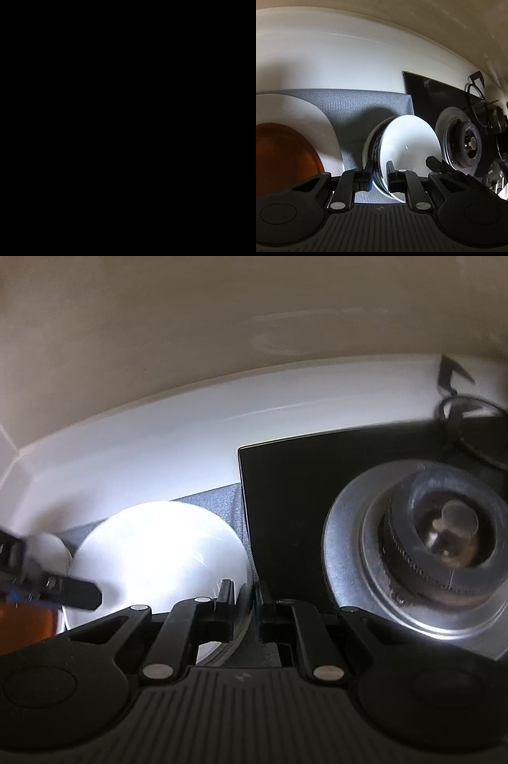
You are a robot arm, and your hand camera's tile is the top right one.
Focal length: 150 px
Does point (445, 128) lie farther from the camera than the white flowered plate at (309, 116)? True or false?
true
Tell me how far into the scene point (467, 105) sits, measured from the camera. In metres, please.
0.399
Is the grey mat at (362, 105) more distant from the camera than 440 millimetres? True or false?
false
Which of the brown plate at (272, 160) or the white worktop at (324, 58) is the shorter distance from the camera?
brown plate
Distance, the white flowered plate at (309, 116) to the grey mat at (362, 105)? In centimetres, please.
9.5
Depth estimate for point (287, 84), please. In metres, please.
0.189
